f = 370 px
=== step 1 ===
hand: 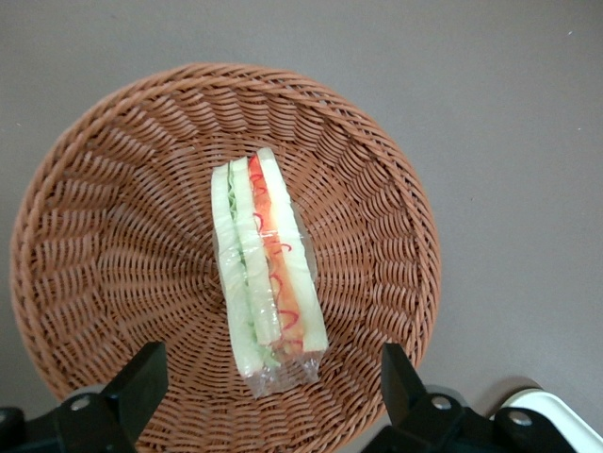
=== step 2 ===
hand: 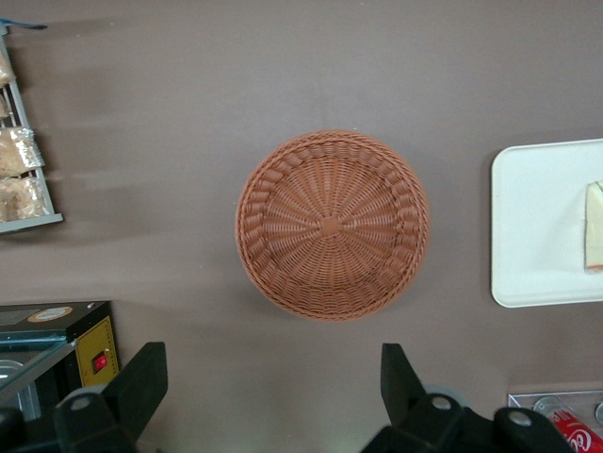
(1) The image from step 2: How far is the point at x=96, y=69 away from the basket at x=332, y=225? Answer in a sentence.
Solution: As the crow flies, the point at x=96, y=69 to the basket at x=332, y=225 is 0.451 meters.
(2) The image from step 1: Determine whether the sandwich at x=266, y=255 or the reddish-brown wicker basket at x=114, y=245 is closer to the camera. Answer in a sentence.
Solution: Between the sandwich at x=266, y=255 and the reddish-brown wicker basket at x=114, y=245, the one closer to the camera is the sandwich.
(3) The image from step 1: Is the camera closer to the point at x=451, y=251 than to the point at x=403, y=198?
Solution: No.
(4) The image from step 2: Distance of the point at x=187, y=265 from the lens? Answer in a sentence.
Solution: The estimated depth of the point at x=187, y=265 from the camera is 0.627 meters.
